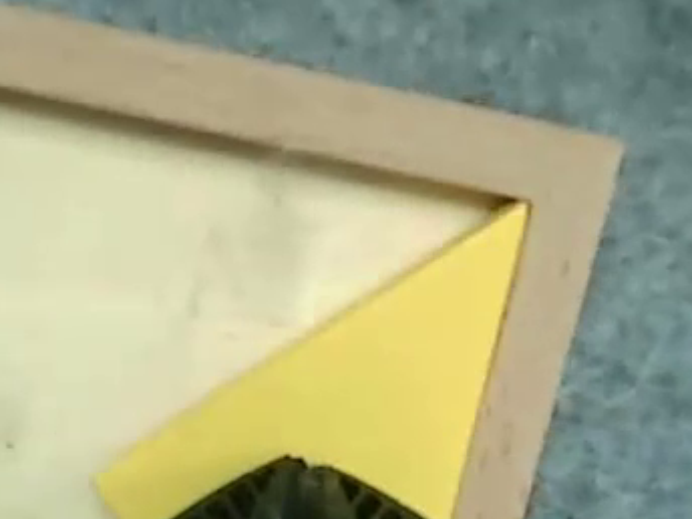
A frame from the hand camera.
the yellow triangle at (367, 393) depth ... 110 mm
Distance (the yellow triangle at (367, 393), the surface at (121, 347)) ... 32 mm
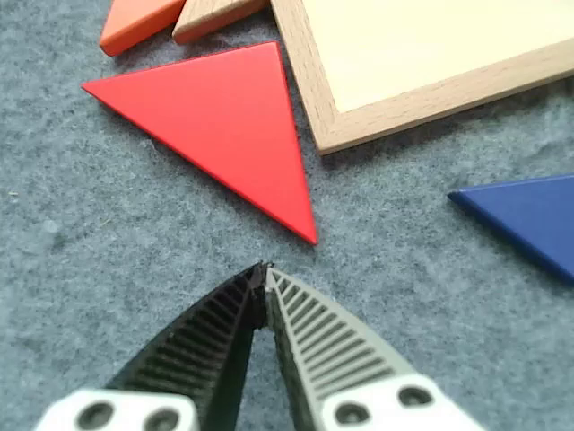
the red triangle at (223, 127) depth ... 130 mm
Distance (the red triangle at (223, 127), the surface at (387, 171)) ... 55 mm
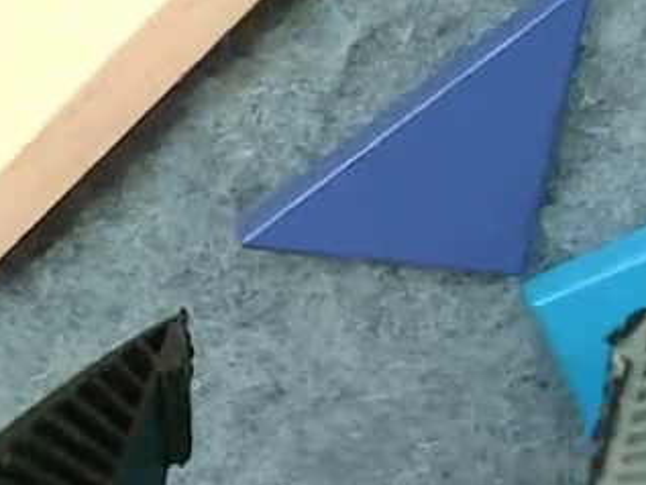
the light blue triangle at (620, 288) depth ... 151 mm
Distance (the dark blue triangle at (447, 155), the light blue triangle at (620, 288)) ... 36 mm
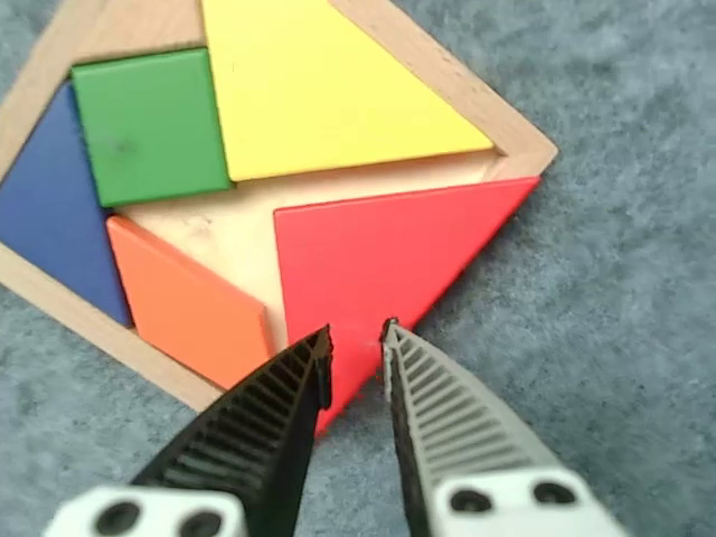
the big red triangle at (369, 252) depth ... 131 mm
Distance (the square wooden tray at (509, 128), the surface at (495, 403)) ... 69 mm
